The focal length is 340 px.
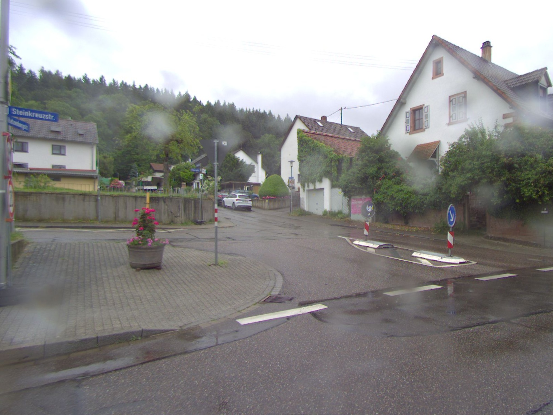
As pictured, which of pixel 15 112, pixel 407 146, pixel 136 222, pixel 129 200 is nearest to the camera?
pixel 15 112

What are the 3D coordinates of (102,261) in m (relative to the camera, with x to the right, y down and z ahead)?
(-3.83, 1.15, 7.80)

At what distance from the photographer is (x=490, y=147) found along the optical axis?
14151 mm

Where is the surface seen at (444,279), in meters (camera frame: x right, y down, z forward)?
(5.07, 2.08, 9.95)

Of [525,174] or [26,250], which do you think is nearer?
[26,250]

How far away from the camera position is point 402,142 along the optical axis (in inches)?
883

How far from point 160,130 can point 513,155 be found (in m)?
20.4

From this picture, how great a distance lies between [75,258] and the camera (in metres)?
7.83

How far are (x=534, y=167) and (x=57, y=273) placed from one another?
15.8 meters

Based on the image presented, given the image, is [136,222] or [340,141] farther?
[340,141]

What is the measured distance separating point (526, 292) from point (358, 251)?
8.22 meters

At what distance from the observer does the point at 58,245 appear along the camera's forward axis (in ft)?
28.7

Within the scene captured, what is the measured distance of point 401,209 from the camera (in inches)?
777

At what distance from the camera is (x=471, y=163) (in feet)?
48.2

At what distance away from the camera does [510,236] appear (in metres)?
15.1

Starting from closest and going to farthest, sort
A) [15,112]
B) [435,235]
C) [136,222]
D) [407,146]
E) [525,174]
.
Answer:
[15,112]
[136,222]
[435,235]
[525,174]
[407,146]

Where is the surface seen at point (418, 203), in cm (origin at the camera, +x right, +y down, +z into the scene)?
(807, -23, 1888)

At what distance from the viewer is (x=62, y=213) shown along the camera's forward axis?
15.3 m

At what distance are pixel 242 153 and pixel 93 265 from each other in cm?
5331

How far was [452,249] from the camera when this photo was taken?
393 inches

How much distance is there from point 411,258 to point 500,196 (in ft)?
23.1

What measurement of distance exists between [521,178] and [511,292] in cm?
524

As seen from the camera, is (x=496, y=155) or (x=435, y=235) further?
(x=496, y=155)
